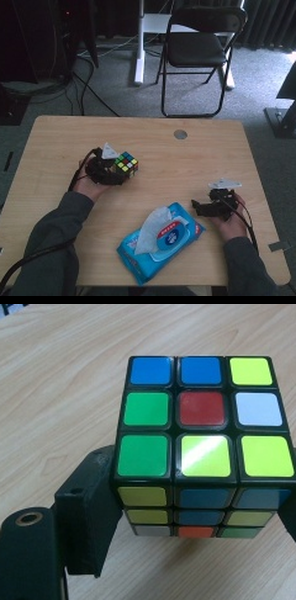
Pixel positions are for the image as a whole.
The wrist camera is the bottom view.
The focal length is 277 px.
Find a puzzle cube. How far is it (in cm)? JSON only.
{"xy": [203, 439], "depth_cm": 8.9}
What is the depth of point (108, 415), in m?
0.214
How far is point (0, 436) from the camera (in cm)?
20.8
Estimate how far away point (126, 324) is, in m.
0.270
